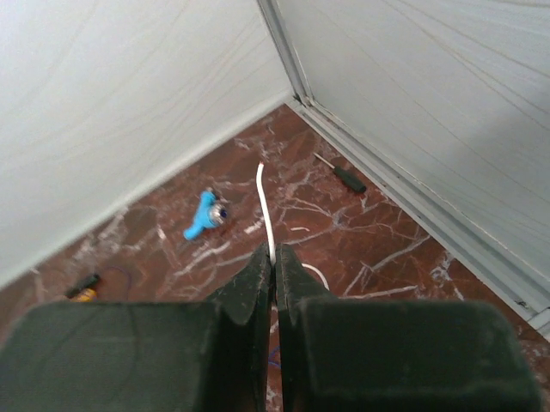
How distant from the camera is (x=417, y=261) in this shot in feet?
1.411

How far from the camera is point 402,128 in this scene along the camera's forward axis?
496mm

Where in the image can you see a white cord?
(265, 210)

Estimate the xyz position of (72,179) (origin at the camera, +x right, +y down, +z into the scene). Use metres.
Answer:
(-0.437, -0.062, 0.713)

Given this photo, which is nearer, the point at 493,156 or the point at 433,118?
the point at 493,156

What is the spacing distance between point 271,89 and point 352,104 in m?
0.245

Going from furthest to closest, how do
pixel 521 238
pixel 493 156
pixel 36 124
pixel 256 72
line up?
pixel 256 72 → pixel 36 124 → pixel 521 238 → pixel 493 156

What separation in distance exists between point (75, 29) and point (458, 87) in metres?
0.596

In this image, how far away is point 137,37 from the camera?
605 mm

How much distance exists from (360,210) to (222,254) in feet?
0.784

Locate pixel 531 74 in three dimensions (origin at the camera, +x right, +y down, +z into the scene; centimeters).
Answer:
(19.2, -10.2, 25.2)

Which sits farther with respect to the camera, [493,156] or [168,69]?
[168,69]

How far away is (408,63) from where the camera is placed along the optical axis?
383mm

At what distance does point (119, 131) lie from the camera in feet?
2.279

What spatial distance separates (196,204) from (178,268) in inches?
5.52

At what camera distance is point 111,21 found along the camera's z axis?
0.575m

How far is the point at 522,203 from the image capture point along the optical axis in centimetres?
35.4

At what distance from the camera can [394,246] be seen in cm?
45.4
